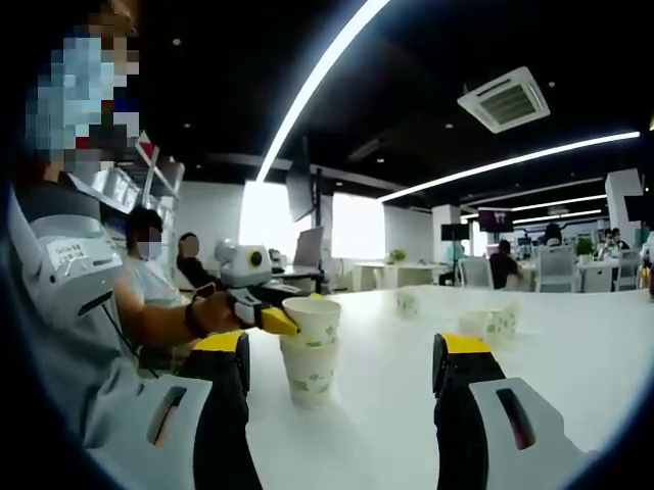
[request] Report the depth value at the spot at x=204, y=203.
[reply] 4.36 meters
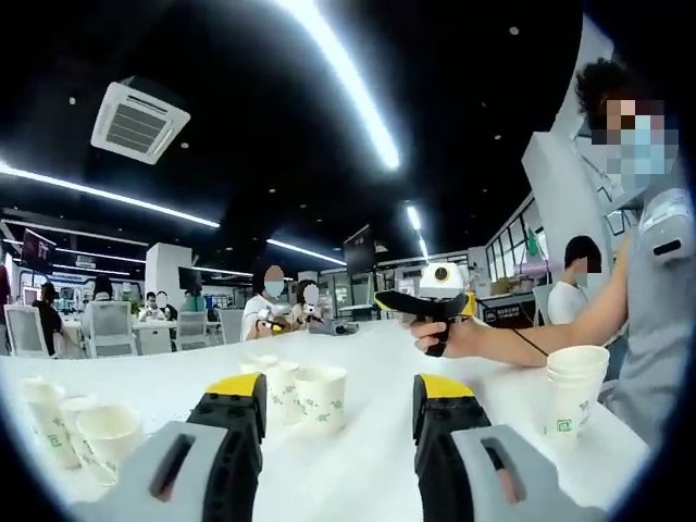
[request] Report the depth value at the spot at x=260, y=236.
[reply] 4.85 meters
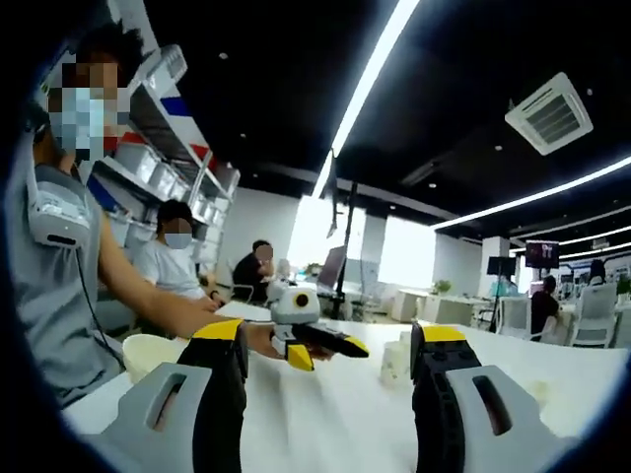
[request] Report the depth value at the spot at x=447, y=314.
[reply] 3.25 meters
